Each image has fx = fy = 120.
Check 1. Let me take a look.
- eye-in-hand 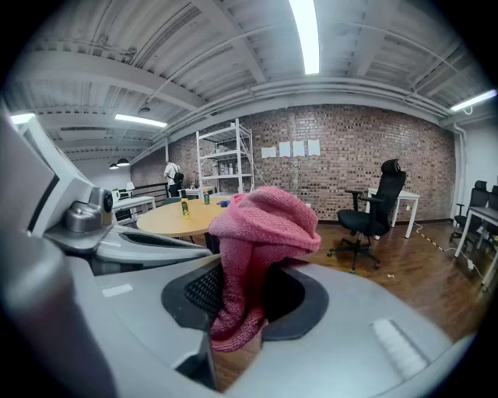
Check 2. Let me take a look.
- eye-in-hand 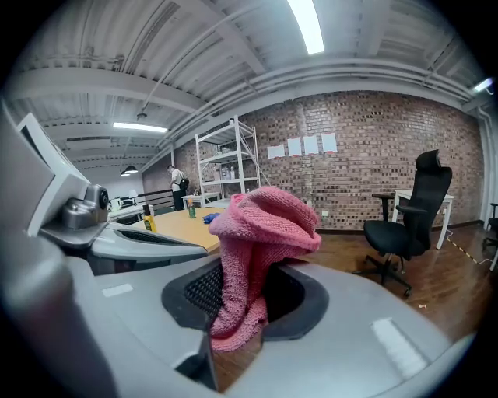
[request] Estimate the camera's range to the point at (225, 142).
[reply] About 2.4 metres.
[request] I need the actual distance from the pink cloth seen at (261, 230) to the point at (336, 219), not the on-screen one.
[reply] About 2.2 metres.
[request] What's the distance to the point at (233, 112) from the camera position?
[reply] About 2.3 metres.
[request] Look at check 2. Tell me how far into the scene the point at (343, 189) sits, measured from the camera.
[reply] About 1.5 metres.
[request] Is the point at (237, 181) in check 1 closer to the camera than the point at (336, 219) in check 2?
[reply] No.
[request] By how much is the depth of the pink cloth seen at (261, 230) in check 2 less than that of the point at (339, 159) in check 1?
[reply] 1.7 metres.
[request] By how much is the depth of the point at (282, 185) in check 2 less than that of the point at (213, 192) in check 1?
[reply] 1.0 metres.
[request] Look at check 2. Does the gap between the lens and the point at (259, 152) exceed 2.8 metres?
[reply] No.
